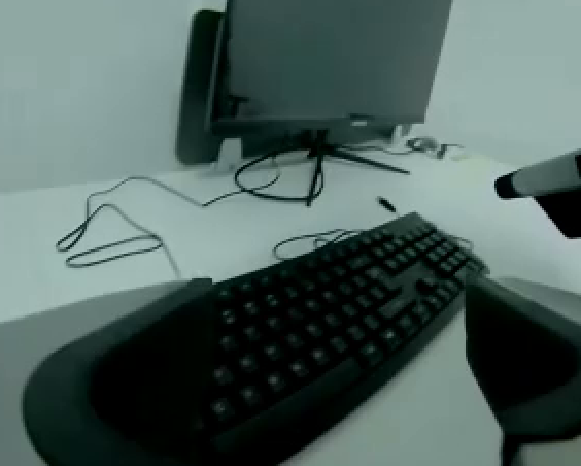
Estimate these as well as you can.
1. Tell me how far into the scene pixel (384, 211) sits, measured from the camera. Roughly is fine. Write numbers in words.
Five hundred eight millimetres
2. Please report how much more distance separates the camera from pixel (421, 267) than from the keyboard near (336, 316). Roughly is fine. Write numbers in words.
Seventy-seven millimetres
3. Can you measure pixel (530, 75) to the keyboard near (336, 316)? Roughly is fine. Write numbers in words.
One thousand seventy-five millimetres
